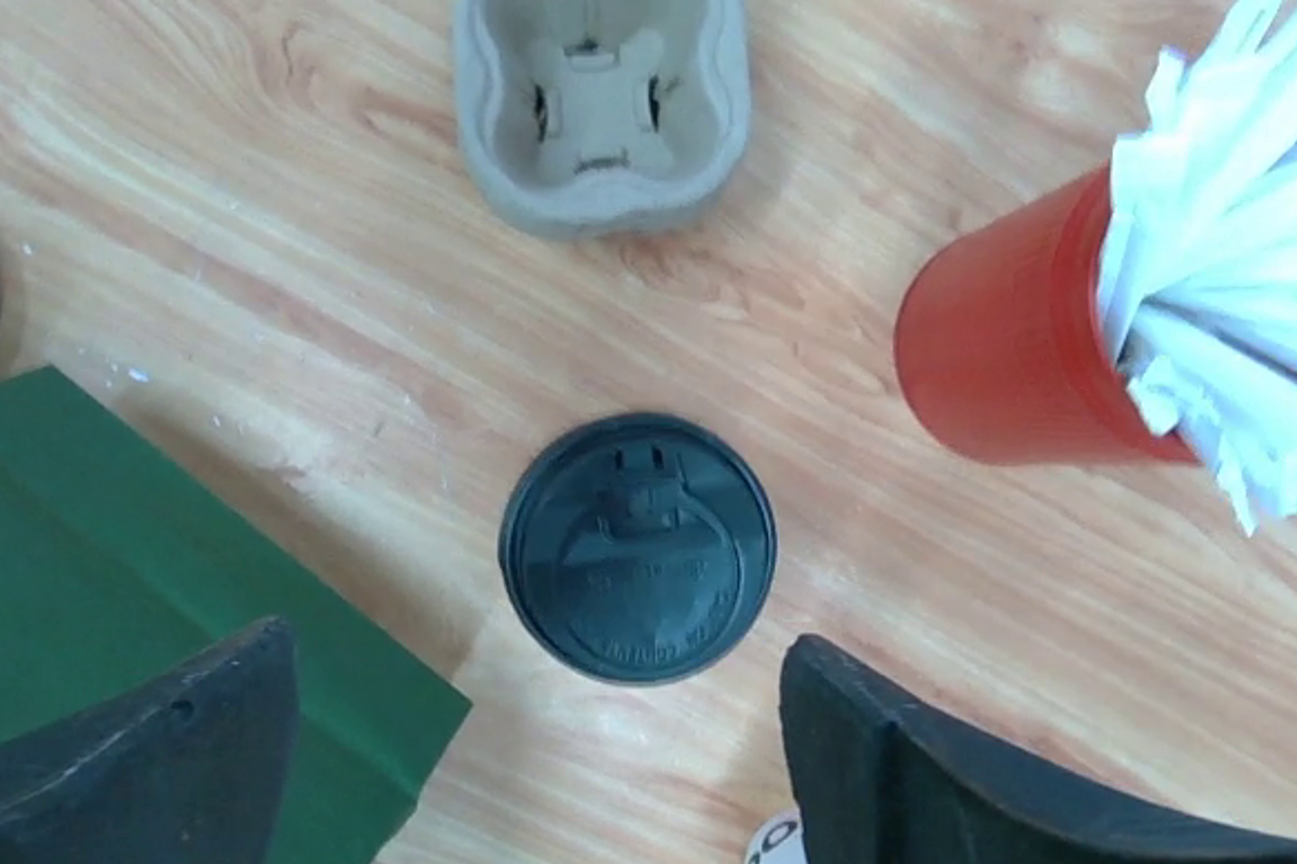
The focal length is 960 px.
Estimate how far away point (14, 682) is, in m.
0.264
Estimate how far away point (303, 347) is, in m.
0.411
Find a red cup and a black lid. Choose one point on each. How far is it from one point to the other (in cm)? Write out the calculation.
Red cup: at (1011, 387), depth ≈ 32.7 cm
Black lid: at (640, 520), depth ≈ 30.4 cm
Difference across the image ≈ 13.7 cm
Depth difference = 32.7 - 30.4 = 2.3 cm
Straight-line distance = √(difference across the image² + depth difference²) = √(13.7² + 2.3²) = 13.9 cm
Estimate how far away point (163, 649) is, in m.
0.296
